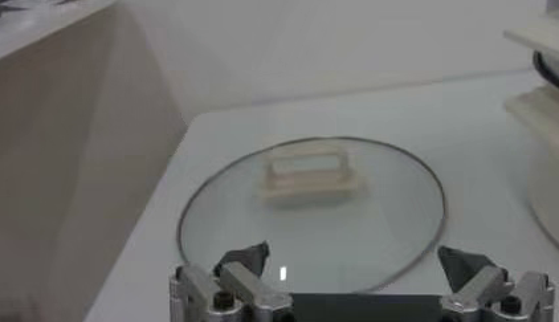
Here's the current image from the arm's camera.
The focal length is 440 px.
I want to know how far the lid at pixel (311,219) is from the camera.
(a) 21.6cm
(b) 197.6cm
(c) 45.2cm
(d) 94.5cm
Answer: c
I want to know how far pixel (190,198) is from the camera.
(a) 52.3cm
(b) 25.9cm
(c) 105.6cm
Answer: a
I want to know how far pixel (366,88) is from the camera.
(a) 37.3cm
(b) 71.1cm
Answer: b
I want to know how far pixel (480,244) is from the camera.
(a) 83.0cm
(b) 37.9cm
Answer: b
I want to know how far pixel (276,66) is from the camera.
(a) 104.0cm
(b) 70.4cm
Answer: b
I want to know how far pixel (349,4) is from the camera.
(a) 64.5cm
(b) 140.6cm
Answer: a
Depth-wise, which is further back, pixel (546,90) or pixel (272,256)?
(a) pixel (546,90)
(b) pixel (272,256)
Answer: b
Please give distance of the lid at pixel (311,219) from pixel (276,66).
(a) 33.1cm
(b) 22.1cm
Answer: a
